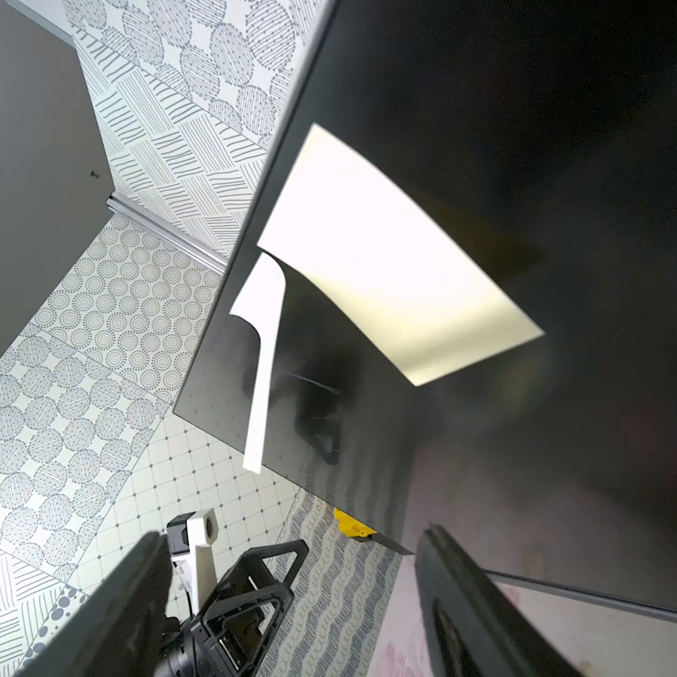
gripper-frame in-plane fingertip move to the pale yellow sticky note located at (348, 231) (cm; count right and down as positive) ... [1.7, -6.2]
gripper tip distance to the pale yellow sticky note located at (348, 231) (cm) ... 8.3
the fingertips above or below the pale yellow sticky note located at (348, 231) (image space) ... below
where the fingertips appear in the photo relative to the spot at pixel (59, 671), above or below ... above
